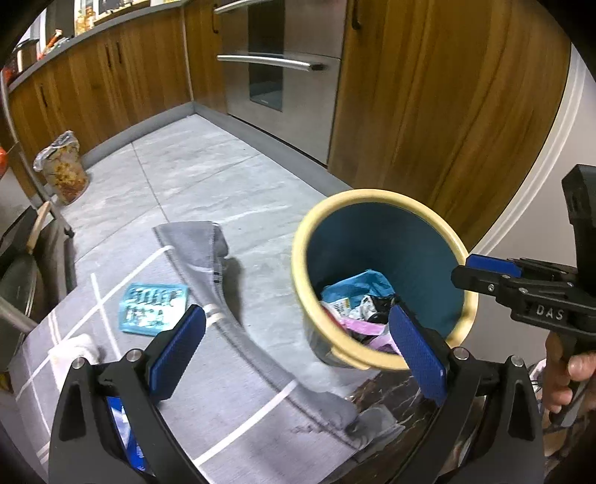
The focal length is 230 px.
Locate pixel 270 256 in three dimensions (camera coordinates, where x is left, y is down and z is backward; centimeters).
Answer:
(6.3, 3.0, -57.6)

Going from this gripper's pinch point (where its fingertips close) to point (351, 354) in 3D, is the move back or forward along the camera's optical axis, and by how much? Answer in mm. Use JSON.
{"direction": "forward", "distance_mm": 62}

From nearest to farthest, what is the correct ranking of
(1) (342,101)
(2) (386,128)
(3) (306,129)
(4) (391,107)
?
1. (4) (391,107)
2. (2) (386,128)
3. (1) (342,101)
4. (3) (306,129)

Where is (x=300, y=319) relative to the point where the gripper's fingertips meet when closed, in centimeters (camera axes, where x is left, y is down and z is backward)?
(-1.2, 12.9, -34.9)

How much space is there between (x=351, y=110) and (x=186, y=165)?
684 mm

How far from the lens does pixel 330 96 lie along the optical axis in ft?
1.54

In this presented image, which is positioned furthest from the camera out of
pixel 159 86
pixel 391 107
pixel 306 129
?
pixel 159 86

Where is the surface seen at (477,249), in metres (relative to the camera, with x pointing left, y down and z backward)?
(-0.318, 0.009, -0.308)

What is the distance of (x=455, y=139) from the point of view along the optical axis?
30.9 centimetres

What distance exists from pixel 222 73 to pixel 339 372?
1.11m

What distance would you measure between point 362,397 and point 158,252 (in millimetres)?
456

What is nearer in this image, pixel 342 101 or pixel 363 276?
pixel 363 276

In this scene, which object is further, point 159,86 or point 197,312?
point 159,86

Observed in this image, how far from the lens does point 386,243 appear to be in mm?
384

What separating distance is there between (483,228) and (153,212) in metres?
0.91

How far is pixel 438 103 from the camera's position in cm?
29.3

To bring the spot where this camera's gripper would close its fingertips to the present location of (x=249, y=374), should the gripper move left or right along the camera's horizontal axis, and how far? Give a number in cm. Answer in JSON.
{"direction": "left", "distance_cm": 4.7}

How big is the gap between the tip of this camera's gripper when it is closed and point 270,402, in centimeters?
13.6

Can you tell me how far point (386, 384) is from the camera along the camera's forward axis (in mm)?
391

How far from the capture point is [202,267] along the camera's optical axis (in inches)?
14.71

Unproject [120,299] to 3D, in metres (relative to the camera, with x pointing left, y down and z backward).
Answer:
(0.239, 0.075, -0.240)

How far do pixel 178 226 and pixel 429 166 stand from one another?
48.9cm

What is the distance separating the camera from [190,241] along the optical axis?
0.37 metres

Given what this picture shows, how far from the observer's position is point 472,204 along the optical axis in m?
0.35

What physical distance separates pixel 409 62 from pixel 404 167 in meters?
0.23

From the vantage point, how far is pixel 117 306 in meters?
0.23
